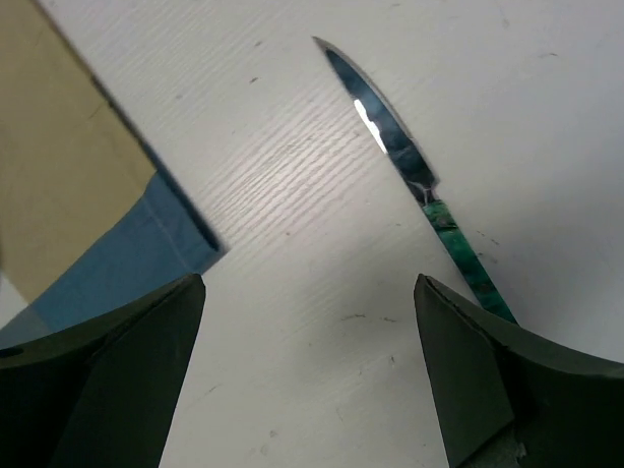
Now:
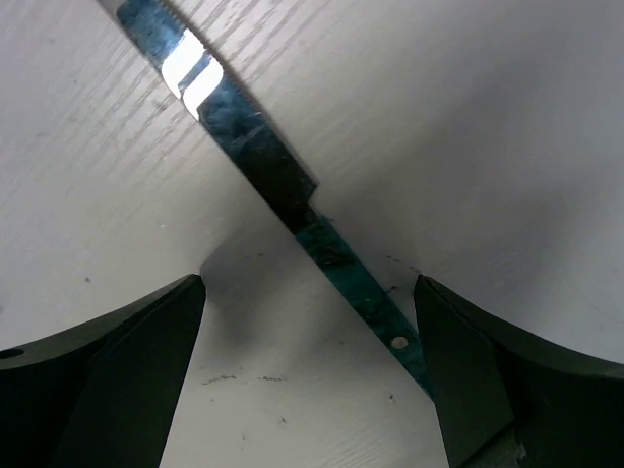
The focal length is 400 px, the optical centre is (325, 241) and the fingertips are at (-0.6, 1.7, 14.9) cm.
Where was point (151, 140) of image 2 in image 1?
[348, 151]
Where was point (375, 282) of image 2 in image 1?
[469, 245]
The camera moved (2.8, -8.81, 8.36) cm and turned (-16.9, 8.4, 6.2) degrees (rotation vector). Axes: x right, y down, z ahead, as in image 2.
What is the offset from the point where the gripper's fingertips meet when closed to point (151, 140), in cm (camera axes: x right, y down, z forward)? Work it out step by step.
In image 1: (348, 151)
Lens distortion: small
Without the rotation = (348, 151) rotated by (16.9, -8.4, -6.2) degrees = (270, 14)
Shift in y = 14 − 140 = -126 px
Pixels from centre = 14 − 241 = -227 px
Depth = (focal length × move down − pixels from centre × move ahead) ÷ shift = (400 × (-8.81) − (-227) × 8.36) ÷ (-126) = (-3524 − (-1897.72)) ÷ (-126) = -1626.28 ÷ (-126) = 12.9 cm
Right of the camera = (x − centre x) × depth ÷ focal length = (151 − 325) × 12.9 ÷ 400 = -5.6 cm
Down from the camera = (y − centre y) × depth ÷ focal length = (140 − 241) × 12.9 ÷ 400 = -3.3 cm
Offset = (right, down, depth) − fingertips = (-5.6, -3.3, 12.9) − (-0.6, 1.7, 14.9) = (-5.0, -5.0, -2.0) cm
Between the fingers? no
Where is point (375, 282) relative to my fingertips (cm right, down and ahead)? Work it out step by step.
In image 1: (469, 245)
Lens distortion: small
Without the rotation = (469, 245) rotated by (16.9, -8.4, -6.2) degrees = (404, 113)
Shift in y = 113 − 282 = -169 px
Pixels from centre = 113 − 241 = -128 px
Depth = (focal length × move down − pixels from centre × move ahead) ÷ shift = (400 × (-8.81) − (-128) × 8.36) ÷ (-169) = (-3524 − (-1070.08)) ÷ (-169) = -2453.92 ÷ (-169) = 14.5 cm
Right of the camera = (x − centre x) × depth ÷ focal length = (375 − 325) × 14.5 ÷ 400 = 1.8 cm
Down from the camera = (y − centre y) × depth ÷ focal length = (282 − 241) × 14.5 ÷ 400 = 1.5 cm
Offset = (right, down, depth) − fingertips = (1.8, 1.5, 14.5) − (-0.6, 1.7, 14.9) = (2.4, -0.2, -0.4) cm
Between the fingers? maybe
